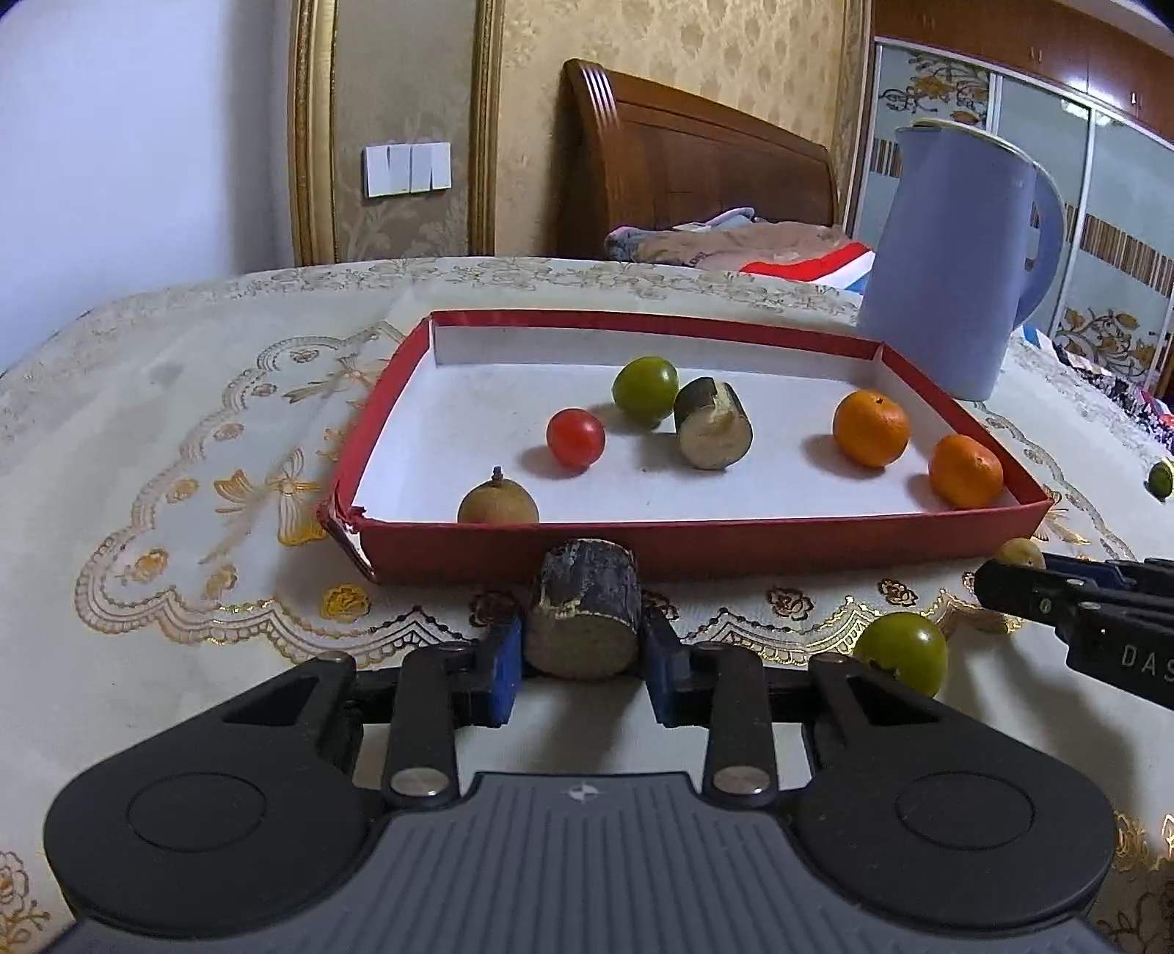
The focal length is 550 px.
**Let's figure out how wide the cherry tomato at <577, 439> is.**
Roughly 2.5 cm.

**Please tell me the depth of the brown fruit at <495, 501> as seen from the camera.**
It's about 18.7 cm away.

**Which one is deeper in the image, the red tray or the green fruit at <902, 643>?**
The red tray is the farther one.

